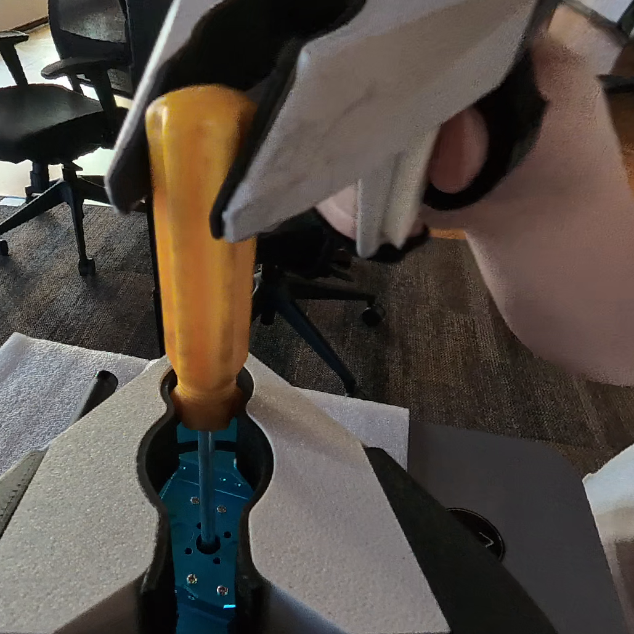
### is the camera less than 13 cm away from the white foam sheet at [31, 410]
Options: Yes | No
No

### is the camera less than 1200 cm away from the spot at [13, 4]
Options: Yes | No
Yes

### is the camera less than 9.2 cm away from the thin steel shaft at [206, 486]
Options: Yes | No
No

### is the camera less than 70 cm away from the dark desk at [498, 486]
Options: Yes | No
Yes

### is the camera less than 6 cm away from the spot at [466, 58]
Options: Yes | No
No

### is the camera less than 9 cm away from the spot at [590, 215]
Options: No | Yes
No

